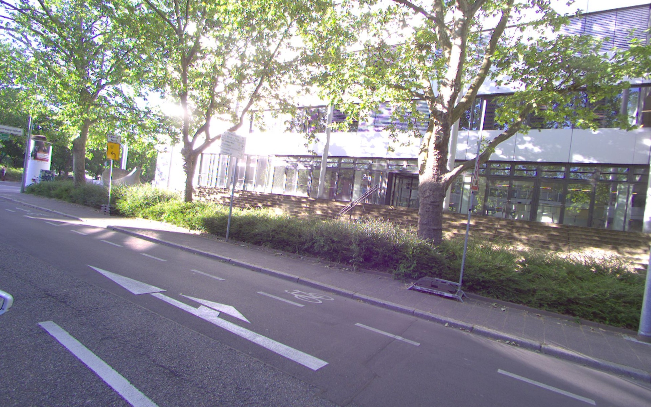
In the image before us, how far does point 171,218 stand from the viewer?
13.3 meters

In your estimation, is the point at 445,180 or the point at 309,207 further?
the point at 309,207

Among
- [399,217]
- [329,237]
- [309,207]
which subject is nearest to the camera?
[329,237]

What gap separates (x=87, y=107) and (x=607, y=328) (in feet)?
73.7

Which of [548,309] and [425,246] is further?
[425,246]

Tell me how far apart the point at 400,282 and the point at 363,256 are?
1.25 m

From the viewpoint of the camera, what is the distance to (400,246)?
842 centimetres

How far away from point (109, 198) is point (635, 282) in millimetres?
19138

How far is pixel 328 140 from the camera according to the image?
2045 centimetres

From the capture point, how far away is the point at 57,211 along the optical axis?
14576mm

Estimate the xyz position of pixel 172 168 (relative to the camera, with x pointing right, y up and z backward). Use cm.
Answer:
(-1337, 369, -2897)

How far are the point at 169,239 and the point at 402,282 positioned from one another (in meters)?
7.40

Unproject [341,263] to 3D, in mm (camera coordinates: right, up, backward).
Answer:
(408, -1360, -9238)

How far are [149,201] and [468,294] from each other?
13.3 m

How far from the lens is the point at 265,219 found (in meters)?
12.3

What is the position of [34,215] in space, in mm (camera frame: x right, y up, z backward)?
(-11106, -118, -12697)

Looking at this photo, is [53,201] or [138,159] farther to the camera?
[138,159]

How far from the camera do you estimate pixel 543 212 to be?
17.9 m

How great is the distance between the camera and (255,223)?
38.5 ft

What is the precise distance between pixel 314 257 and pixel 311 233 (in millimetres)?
704

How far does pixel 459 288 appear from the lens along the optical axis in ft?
24.9

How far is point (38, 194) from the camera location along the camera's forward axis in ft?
67.9

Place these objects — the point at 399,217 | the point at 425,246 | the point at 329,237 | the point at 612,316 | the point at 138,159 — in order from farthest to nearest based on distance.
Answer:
1. the point at 138,159
2. the point at 399,217
3. the point at 329,237
4. the point at 425,246
5. the point at 612,316
